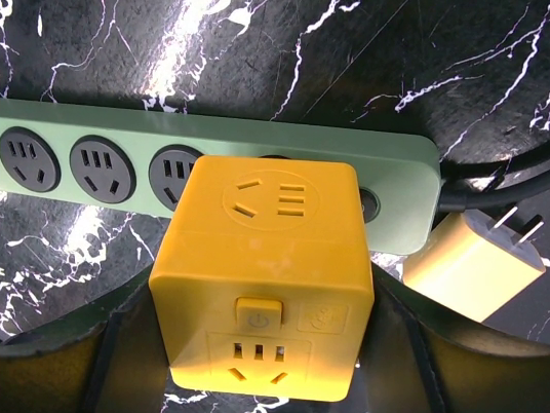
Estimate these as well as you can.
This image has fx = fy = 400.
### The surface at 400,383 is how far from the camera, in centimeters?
I'd say 8.6 centimeters.

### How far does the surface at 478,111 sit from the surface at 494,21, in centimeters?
approx 3.4 centimeters

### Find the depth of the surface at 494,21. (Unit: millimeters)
Somewhere near 150 millimeters.

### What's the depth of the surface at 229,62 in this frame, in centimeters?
Roughly 18.4 centimeters.

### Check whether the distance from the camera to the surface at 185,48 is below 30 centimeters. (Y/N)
Y

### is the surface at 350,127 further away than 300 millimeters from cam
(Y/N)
N

